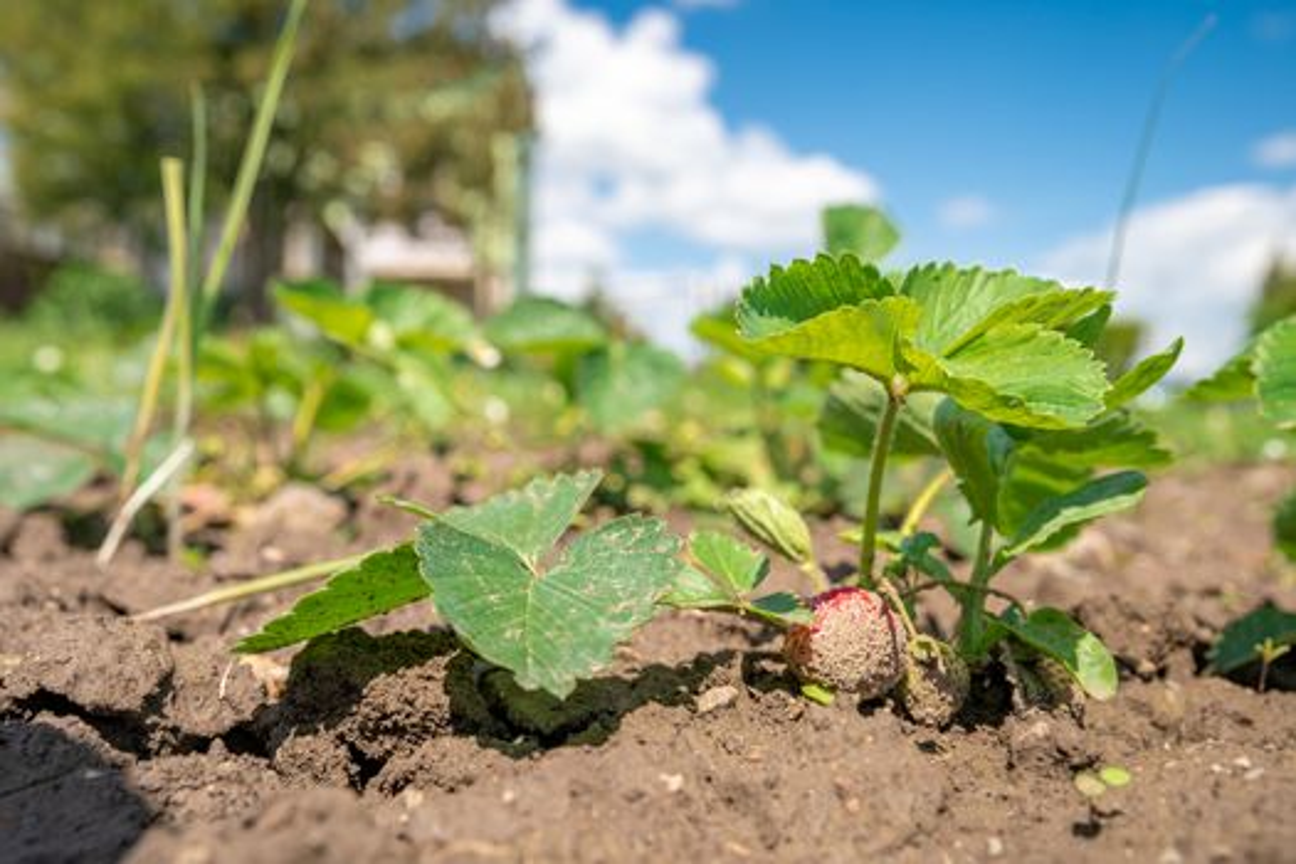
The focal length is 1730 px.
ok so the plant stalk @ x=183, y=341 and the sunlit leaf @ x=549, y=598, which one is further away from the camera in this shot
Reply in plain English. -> My answer is the plant stalk.
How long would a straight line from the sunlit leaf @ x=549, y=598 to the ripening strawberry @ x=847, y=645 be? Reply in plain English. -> Around 7.3 cm.
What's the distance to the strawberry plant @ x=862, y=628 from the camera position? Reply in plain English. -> Roughly 41.1 cm.
